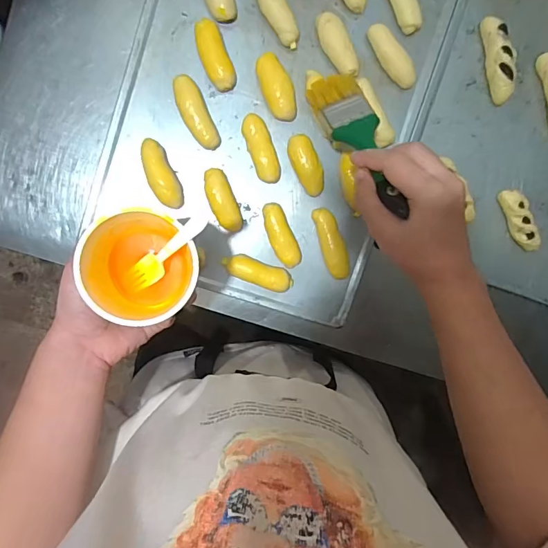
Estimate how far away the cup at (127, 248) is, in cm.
36.5
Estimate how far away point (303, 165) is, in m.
0.474
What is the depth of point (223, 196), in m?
0.480
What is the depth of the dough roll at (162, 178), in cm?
47.9
